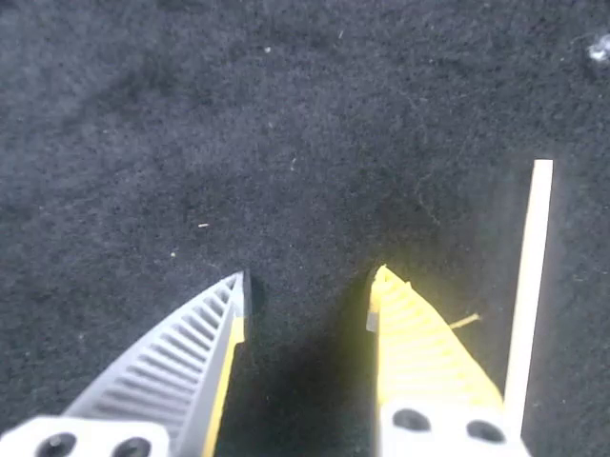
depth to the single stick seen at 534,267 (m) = 0.166
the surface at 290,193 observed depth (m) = 0.156
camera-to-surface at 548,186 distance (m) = 0.166
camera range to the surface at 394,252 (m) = 0.160
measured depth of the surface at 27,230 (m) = 0.148
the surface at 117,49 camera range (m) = 0.152
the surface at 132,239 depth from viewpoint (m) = 0.153
